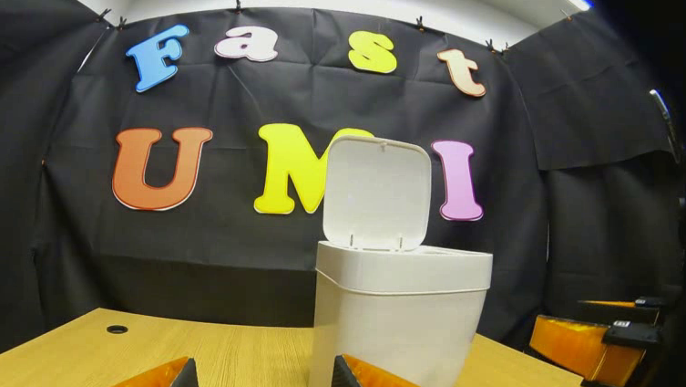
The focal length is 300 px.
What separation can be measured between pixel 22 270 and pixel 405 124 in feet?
4.11

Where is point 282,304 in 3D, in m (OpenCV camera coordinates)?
(-0.145, 0.318, 0.679)

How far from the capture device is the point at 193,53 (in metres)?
0.79

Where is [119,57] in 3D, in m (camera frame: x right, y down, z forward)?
(-0.722, -0.610, 0.710)

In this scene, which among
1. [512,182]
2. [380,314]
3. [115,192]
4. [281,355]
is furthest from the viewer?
[512,182]

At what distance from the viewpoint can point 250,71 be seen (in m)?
0.82

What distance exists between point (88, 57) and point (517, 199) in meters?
1.59

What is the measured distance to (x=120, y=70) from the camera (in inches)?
27.72

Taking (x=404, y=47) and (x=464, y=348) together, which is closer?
(x=464, y=348)

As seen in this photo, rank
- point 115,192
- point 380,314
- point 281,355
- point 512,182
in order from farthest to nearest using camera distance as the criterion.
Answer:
point 512,182, point 115,192, point 281,355, point 380,314

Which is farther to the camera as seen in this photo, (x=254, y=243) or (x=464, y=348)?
(x=254, y=243)

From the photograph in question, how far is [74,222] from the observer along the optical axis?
54.4cm

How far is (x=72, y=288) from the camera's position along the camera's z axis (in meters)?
0.50

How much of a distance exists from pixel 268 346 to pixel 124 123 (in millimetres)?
810

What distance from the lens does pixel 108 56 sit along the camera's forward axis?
69.4cm

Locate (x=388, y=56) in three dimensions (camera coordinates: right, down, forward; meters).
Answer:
(0.199, -0.577, 0.968)

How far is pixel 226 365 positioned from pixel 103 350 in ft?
0.81

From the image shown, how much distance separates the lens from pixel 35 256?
45.5cm

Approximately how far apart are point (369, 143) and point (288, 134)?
416mm

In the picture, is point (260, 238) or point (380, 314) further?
point (260, 238)

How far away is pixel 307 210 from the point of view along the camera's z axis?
2.489 feet

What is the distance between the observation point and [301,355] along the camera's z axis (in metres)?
0.49

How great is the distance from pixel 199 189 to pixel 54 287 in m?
0.56
